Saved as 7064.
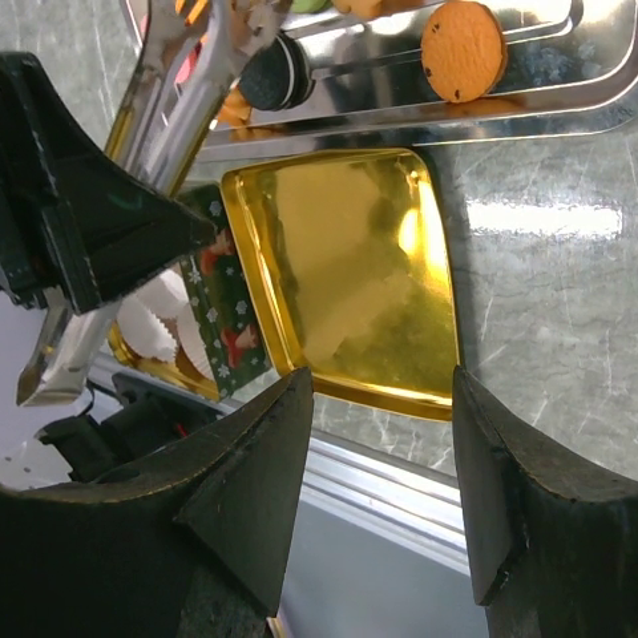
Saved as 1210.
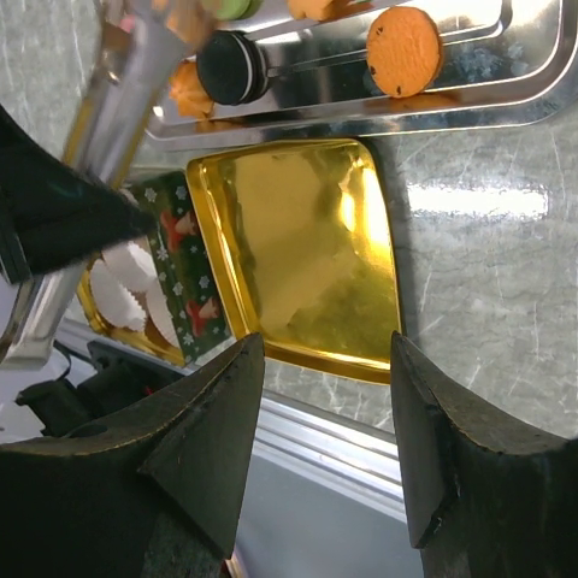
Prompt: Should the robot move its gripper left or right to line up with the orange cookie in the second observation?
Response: right

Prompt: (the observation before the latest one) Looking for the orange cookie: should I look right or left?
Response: right

